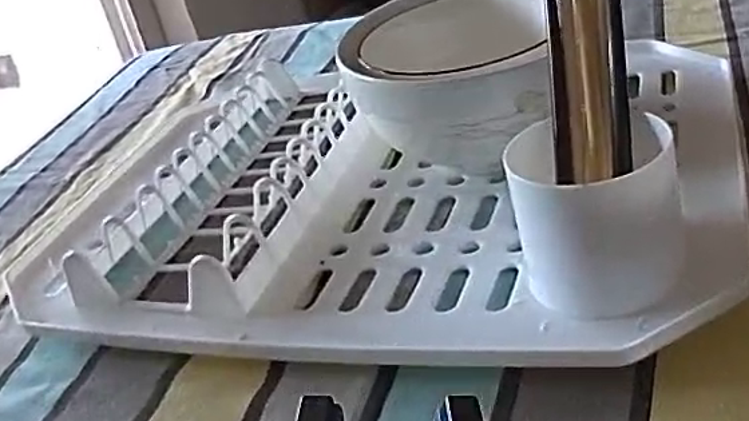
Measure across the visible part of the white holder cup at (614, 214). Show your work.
Physical size ≈ 6.4 cm
Edges: (516, 225), (681, 207)
Size in the image = sqrt((681 - 516)^2 + (225 - 207)^2) = 166 px
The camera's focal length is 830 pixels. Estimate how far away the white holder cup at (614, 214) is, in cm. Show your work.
Depth = focal length * physical size / size in the image = 830 * 6.4 / 166 = 32.0 cm
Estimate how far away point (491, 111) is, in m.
0.382
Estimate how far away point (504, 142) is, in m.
0.395
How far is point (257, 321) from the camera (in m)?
0.368
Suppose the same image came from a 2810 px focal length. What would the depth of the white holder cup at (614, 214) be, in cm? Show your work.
Depth = focal length * physical size / size in the image = 2810 * 6.4 / 166 = 108.3 cm
